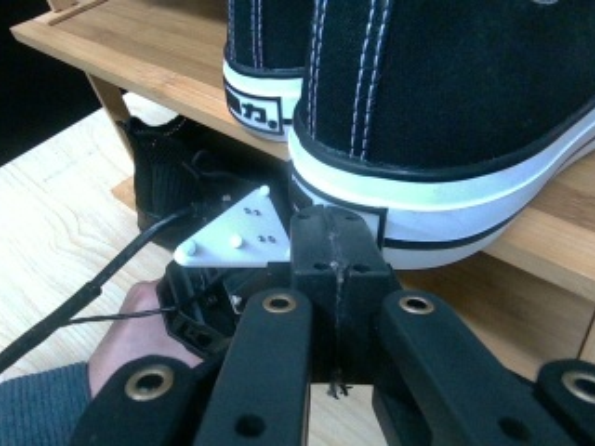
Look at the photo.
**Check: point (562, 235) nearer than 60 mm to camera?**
No

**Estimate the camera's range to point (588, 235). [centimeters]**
It's about 13 cm away.

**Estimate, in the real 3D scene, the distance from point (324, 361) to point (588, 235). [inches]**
Best guess: 4 in.

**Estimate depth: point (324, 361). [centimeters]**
It's 8 cm away.

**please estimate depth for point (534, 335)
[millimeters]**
About 303 mm.

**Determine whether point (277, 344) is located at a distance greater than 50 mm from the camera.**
Yes

